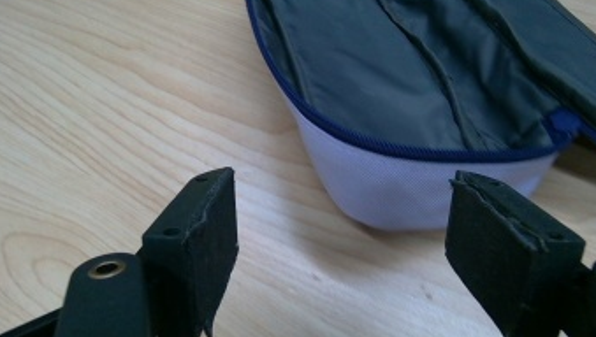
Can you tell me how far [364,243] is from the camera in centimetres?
17.1

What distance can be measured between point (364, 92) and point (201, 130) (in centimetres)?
9.3

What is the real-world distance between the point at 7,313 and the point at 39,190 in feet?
0.20

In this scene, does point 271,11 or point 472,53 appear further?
point 271,11

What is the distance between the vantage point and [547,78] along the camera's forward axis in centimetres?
18.1

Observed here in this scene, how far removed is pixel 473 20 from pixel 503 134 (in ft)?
0.25

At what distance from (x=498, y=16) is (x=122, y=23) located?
24.5 cm

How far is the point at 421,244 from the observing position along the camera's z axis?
6.70 inches

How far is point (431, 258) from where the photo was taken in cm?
16.6

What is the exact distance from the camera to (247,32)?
0.885 ft

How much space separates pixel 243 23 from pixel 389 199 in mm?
185

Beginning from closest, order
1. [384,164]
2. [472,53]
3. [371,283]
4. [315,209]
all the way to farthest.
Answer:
[384,164]
[371,283]
[315,209]
[472,53]

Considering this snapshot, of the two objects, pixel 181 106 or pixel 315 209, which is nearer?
pixel 315 209

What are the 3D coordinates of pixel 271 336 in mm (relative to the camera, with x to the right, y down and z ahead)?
(-10, 66, 148)

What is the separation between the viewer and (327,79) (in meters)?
0.22

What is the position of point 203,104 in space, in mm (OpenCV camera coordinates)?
(-55, -37, 227)

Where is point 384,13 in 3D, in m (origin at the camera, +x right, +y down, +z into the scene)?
(0.059, -0.105, 0.261)

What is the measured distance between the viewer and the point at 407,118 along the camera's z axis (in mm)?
203

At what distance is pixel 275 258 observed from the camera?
6.59 inches

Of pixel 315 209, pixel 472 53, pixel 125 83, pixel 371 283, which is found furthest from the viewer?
pixel 125 83

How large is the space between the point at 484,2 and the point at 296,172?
0.488 feet

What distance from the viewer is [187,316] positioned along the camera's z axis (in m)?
0.07
